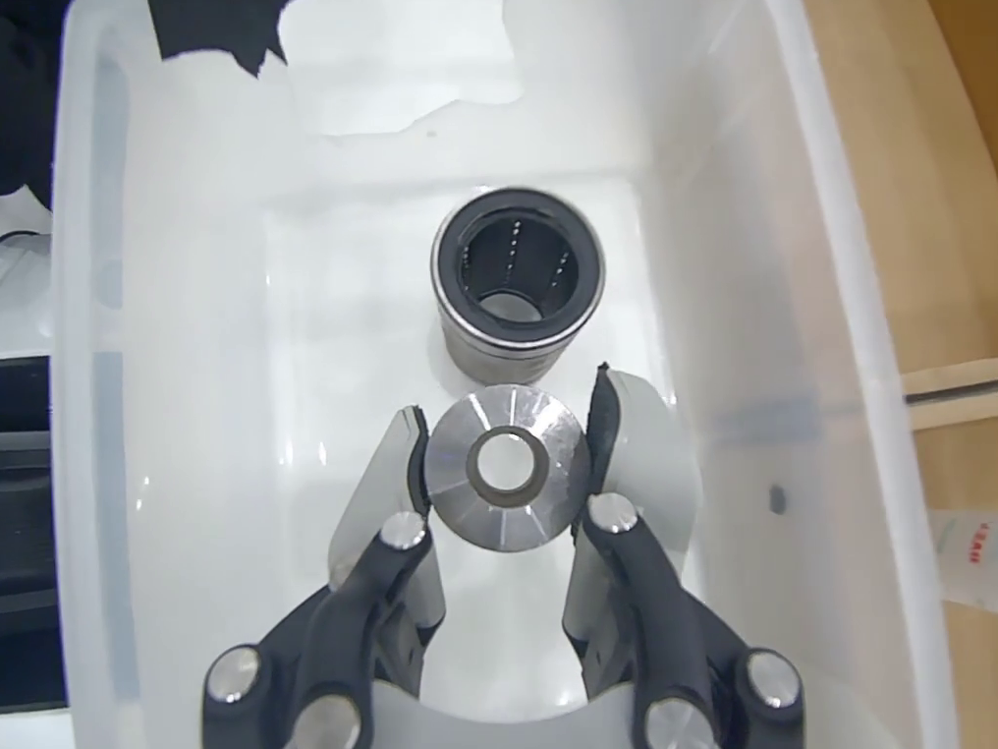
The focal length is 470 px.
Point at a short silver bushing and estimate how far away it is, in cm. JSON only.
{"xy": [516, 260], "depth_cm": 17.0}
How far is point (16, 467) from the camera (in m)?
0.45
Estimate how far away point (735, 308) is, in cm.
16.0
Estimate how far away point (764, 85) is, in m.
0.13
